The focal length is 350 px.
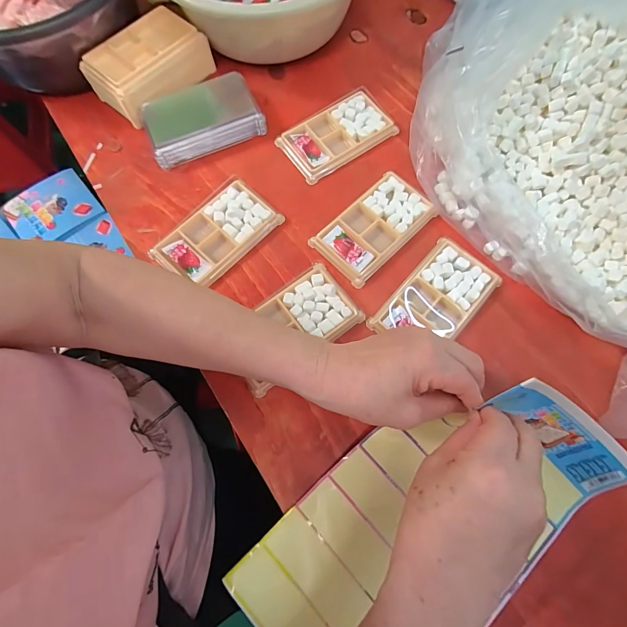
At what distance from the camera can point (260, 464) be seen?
0.334 m

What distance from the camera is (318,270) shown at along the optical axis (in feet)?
1.242

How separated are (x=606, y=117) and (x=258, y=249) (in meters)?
0.413

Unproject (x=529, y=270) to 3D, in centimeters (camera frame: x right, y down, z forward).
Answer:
(23.1, -4.6, 37.3)

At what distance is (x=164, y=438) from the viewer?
353mm

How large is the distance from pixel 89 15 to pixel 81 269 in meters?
0.340

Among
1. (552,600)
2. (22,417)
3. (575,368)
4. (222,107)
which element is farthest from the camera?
(222,107)

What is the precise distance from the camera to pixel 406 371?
23.7 centimetres

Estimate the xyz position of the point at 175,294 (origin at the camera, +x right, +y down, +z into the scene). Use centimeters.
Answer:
(-10.4, -1.4, 26.2)

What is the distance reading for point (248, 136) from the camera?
0.443 metres

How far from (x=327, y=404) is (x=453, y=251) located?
24.0 centimetres

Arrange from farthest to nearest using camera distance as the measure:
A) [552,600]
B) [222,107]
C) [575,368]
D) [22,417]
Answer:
[222,107] > [575,368] > [552,600] > [22,417]

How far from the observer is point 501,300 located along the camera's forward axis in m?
0.375

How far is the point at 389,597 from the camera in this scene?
196 millimetres

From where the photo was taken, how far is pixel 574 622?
294 mm

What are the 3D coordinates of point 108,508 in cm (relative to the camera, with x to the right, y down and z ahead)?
(-13.9, 13.2, 23.5)

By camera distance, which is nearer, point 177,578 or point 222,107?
point 177,578

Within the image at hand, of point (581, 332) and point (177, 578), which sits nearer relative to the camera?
point (177, 578)

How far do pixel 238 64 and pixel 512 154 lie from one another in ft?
1.236

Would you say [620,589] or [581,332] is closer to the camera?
[620,589]

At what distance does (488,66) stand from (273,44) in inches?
10.14

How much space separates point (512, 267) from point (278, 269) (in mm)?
258

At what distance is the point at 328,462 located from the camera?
1.078 ft
